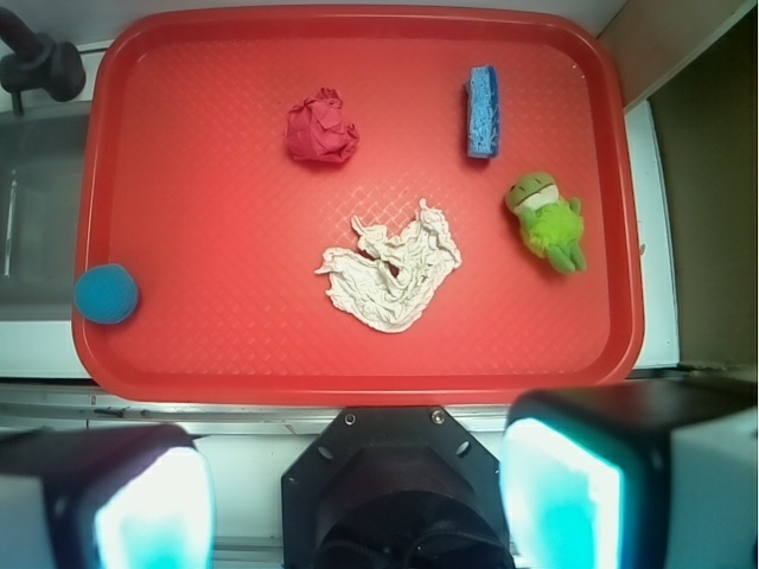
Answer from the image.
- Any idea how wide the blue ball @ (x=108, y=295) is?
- About 39 mm
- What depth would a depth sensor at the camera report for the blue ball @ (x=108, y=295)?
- About 247 mm
